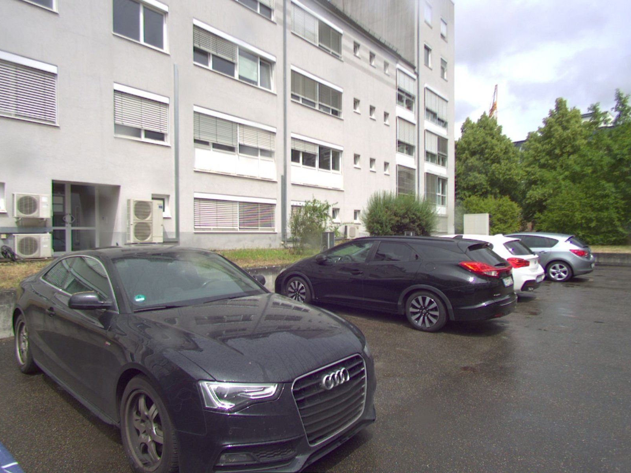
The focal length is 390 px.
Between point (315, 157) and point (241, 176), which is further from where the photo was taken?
point (315, 157)

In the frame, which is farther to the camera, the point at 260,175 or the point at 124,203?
the point at 260,175

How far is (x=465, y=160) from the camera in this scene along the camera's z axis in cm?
4156

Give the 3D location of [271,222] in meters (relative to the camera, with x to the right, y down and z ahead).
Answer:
(-1.97, -0.58, 17.13)

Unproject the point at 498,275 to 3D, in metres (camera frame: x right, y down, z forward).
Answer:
(2.60, 0.54, 5.82)

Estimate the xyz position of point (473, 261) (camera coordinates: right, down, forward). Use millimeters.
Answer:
(2288, 354, 5910)

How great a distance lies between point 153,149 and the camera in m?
12.7

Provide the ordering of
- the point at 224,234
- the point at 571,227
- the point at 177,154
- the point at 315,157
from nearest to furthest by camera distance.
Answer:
the point at 177,154 < the point at 224,234 < the point at 315,157 < the point at 571,227

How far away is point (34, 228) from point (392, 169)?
66.5 feet

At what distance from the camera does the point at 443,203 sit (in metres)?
32.9

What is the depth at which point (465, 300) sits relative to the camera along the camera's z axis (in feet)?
18.8

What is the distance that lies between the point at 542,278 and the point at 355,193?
1394cm

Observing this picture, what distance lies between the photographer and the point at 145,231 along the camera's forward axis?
11.8m

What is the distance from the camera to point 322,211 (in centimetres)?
1670

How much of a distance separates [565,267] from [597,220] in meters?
13.4

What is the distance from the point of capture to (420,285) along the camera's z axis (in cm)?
619

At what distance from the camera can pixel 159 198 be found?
13.0m

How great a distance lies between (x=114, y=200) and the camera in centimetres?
1206

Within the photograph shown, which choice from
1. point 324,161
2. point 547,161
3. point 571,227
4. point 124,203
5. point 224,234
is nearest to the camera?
point 124,203

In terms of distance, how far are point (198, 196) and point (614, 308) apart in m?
12.0

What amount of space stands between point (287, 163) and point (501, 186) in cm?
3064

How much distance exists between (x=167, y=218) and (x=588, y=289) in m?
12.6

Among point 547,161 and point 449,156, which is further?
point 547,161
